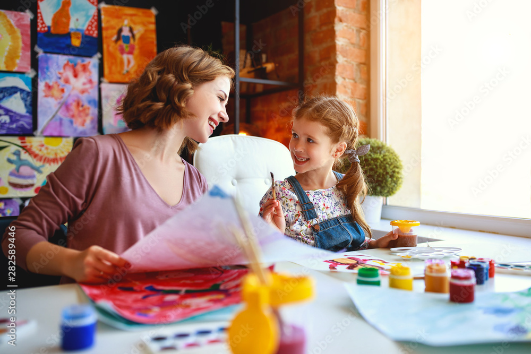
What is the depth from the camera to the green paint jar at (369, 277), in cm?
66.0
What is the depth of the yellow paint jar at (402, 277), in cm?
64.1
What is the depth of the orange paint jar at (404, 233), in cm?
111.5
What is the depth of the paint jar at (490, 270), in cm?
75.4
